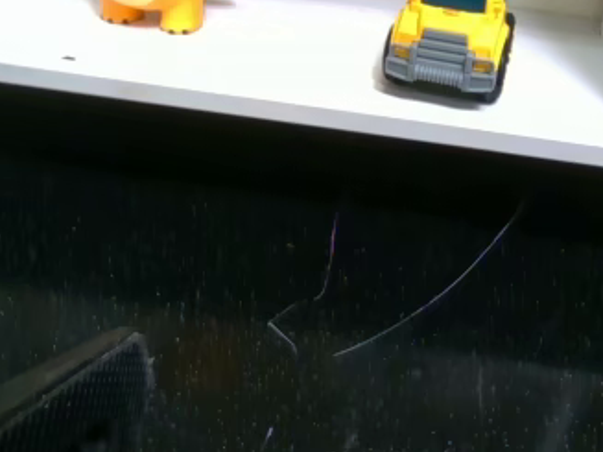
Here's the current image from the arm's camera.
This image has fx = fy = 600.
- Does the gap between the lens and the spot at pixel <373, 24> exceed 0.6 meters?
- No.
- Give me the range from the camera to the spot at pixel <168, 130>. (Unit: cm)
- The spot at pixel <168, 130> sits about 47 centimeters away.
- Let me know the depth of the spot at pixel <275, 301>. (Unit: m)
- I'd say 0.33 meters.
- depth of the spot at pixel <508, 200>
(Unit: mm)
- About 396 millimeters.
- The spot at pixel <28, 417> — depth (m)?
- Roughly 0.08 meters from the viewpoint.
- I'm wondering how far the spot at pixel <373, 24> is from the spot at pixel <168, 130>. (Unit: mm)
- They're about 175 millimeters apart.
